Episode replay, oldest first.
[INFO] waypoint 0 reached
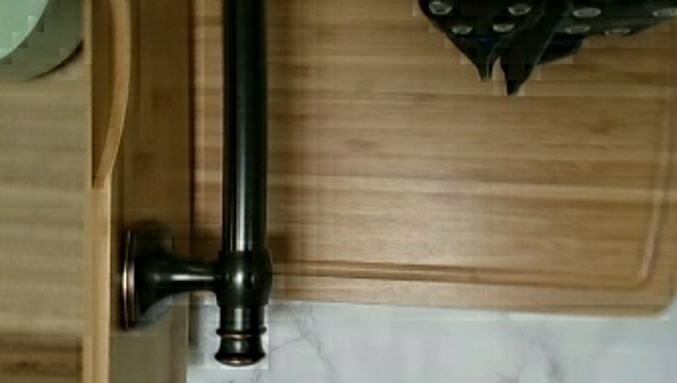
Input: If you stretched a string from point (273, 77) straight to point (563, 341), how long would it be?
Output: 9.3 in
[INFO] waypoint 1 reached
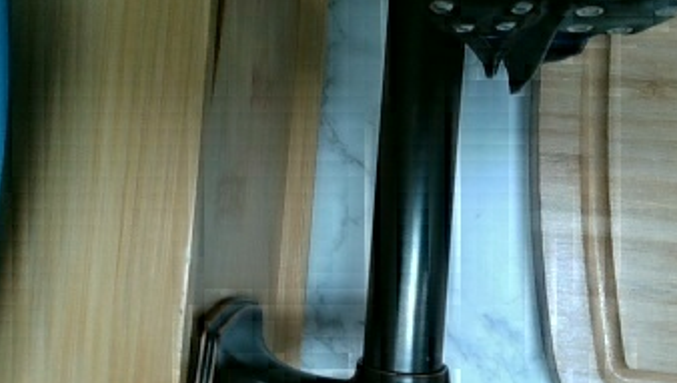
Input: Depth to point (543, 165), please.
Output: 10.3 in
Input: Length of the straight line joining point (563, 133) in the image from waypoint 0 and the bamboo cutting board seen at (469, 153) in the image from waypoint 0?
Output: 2.2 in
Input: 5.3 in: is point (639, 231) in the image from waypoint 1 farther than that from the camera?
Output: yes
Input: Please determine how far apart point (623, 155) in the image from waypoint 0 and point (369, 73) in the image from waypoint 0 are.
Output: 6.1 in
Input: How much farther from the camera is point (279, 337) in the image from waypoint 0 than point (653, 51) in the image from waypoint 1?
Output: 5.5 in
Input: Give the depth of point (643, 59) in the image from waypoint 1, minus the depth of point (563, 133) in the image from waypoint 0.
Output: -3.7 in
